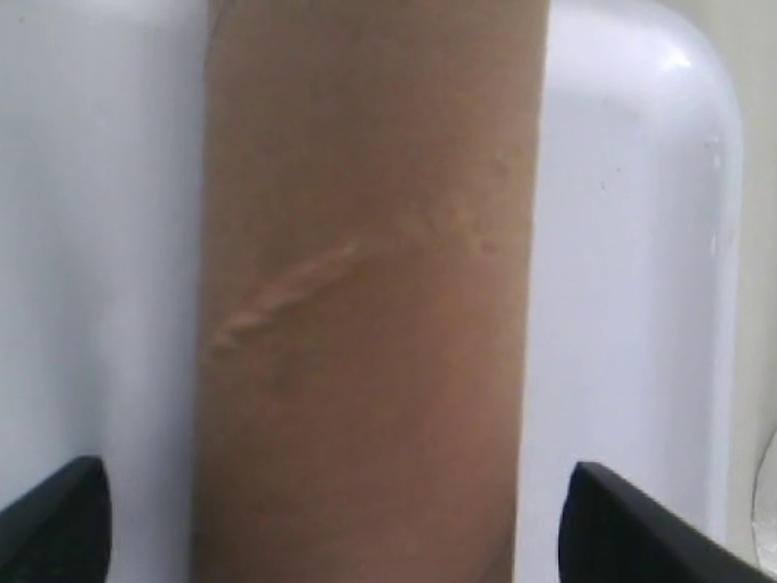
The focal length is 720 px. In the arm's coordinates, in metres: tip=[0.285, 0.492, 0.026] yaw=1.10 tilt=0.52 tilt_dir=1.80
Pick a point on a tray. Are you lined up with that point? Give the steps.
Tray: pixel (31, 219)
Spot straight below the gripper: (344, 511)
Error right in the image ~ -0.047 m
Error up in the image ~ 0.047 m
Image right, in the arm's axes = (cos(yaw), sin(yaw)) = (cos(1.10), sin(1.10)) = (0.454, 0.891)
Image up, in the arm's axes = (-sin(yaw), cos(yaw)) = (-0.891, 0.454)
Move = error right * image right + error up * image up = -0.047 * (0.454, 0.891) + 0.047 * (-0.891, 0.454) = (-0.063, -0.021) m
Target = tip + move = (0.285, 0.492) + (-0.063, -0.021) = (0.222, 0.471) m
Length of the move = sqrt((-0.063)**2 + (-0.021)**2) = 0.066 m
Lined up (within 0.02 m)? 0.066 >= 0.02, so no
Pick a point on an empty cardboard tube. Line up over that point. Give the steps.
Empty cardboard tube: pixel (365, 292)
Spot straight below the gripper: (344, 511)
Error right in the image ~ -0.011 m (measured in the arm's xy plane; from this camera angle, the point appears right of the landing spot)
Error up in the image ~ 0.036 m
Image right, in the arm's axes = (cos(yaw), sin(yaw)) = (cos(1.10), sin(1.10)) = (0.454, 0.891)
Image up, in the arm's axes = (-sin(yaw), cos(yaw)) = (-0.891, 0.454)
Move = error right * image right + error up * image up = -0.011 * (0.454, 0.891) + 0.036 * (-0.891, 0.454) = (-0.037, 0.007) m
Target = tip + move = (0.285, 0.492) + (-0.037, 0.007) = (0.248, 0.499) m
Length of the move = sqrt((-0.037)**2 + 0.007**2) = 0.038 m
Lined up before moving (within 0.02 m)? 0.038 >= 0.02, so no
